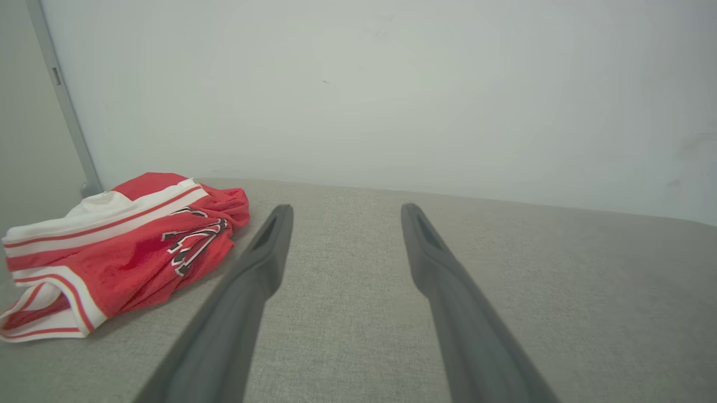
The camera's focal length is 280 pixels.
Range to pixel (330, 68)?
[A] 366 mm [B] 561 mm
[B]
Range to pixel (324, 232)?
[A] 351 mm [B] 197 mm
[A]
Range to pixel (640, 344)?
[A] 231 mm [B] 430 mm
[A]
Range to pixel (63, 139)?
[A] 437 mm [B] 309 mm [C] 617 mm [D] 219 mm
[C]
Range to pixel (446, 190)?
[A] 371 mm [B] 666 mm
[B]
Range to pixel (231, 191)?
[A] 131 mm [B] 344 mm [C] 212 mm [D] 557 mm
[B]
